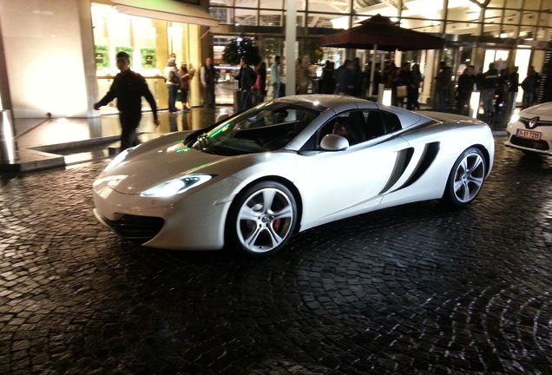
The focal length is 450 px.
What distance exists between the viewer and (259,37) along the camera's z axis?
59.8ft

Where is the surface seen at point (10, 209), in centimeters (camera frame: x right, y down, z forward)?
(-300, 25, 514)

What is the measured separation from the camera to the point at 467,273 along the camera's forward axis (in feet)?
12.7

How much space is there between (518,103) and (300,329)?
22884 millimetres

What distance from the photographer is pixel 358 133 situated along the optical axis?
182 inches

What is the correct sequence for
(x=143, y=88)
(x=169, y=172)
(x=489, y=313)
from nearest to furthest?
1. (x=489, y=313)
2. (x=169, y=172)
3. (x=143, y=88)

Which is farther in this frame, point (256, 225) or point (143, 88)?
point (143, 88)

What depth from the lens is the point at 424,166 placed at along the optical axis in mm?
4977

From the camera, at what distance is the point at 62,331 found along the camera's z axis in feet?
9.45

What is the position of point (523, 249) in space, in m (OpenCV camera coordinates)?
(2.41, 0.60, 4.41)

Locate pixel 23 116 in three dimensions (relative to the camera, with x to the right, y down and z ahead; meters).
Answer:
(-7.20, -2.01, 12.92)

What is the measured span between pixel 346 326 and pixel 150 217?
1732mm

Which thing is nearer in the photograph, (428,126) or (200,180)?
(200,180)

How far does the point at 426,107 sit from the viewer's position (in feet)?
65.9

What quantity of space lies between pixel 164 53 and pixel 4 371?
1547 centimetres

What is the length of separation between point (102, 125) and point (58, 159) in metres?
4.85

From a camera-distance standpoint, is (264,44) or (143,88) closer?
(143,88)

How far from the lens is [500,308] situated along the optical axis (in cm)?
332

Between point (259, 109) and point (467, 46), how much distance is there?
1822 centimetres

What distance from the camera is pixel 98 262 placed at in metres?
3.88

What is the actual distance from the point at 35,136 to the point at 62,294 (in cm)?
760

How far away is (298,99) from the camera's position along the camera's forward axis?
4957 mm

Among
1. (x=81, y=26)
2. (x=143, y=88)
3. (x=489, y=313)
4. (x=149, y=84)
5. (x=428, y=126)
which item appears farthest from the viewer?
(x=149, y=84)
